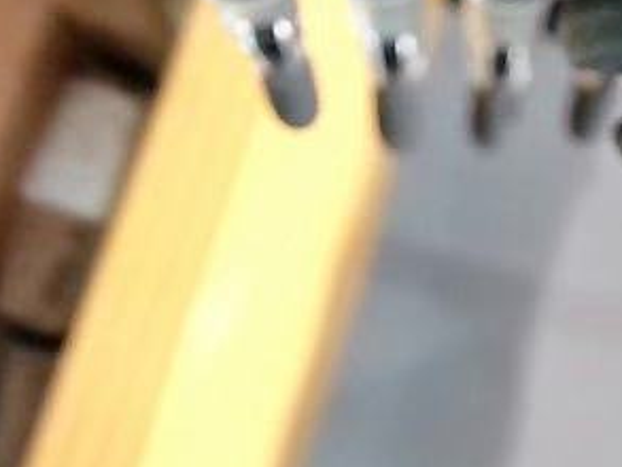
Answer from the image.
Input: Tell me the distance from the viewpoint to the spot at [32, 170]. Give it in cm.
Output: 54.1
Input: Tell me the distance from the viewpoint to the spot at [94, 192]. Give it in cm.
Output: 53.4
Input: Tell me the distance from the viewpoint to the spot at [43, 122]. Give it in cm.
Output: 53.7
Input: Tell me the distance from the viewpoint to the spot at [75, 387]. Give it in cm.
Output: 31.2
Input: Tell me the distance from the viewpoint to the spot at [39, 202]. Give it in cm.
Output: 54.0
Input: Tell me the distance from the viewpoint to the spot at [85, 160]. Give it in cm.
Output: 54.0
